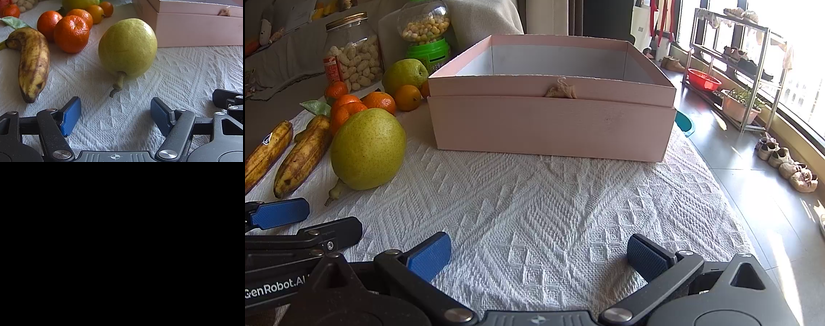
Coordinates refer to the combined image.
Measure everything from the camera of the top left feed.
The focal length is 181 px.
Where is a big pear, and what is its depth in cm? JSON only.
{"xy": [127, 48], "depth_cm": 16.4}
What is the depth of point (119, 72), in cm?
17.1
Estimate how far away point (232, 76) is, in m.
0.195
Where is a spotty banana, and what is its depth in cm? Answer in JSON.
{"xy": [33, 60], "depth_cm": 17.6}
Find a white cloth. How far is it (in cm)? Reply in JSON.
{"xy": [174, 73], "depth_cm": 20.4}
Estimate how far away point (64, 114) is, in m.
0.105
